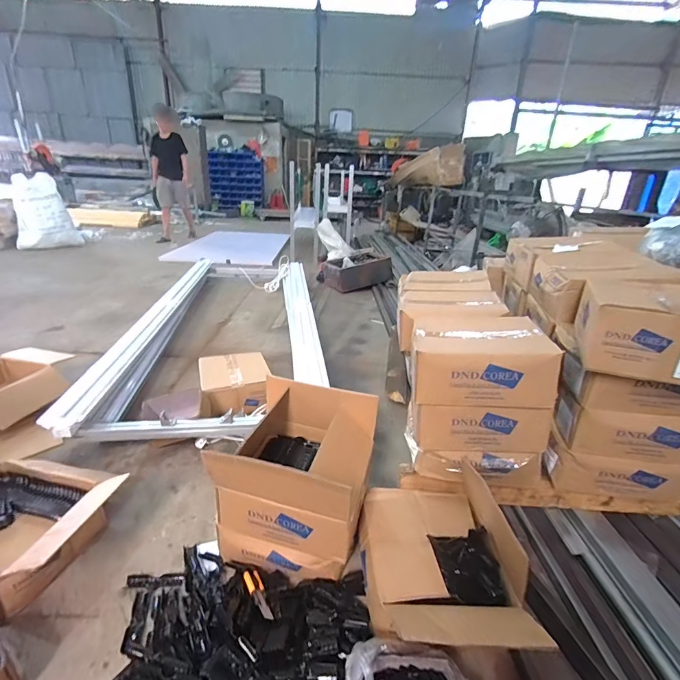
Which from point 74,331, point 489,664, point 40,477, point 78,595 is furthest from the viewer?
point 74,331

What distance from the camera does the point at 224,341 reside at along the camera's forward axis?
2.322 meters

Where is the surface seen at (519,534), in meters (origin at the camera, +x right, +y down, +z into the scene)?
(0.500, 0.545, 1.055)

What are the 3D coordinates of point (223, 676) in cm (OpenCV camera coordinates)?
(-20.9, 60.7, 67.0)

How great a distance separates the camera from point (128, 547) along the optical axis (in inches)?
37.85

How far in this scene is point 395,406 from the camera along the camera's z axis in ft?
5.174

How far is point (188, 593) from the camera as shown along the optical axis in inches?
33.33

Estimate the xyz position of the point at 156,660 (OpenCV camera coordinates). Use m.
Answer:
(-0.338, 0.592, 0.688)

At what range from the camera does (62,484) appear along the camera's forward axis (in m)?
1.031

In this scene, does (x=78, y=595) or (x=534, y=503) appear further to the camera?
(x=534, y=503)

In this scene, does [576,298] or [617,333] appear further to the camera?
[576,298]

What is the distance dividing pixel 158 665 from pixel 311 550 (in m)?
0.334

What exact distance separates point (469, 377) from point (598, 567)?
58.0cm

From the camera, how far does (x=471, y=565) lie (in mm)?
834

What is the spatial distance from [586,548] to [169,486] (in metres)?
1.175

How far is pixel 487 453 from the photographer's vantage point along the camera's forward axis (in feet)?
3.140

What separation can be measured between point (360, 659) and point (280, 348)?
1774mm

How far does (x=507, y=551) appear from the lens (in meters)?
0.779

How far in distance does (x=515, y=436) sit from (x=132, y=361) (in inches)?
58.74

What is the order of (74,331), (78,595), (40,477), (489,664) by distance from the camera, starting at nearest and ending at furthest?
(489,664)
(78,595)
(40,477)
(74,331)

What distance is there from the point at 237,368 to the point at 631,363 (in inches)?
50.71

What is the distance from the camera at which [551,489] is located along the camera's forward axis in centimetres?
102.5

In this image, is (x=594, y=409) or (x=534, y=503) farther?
(x=534, y=503)
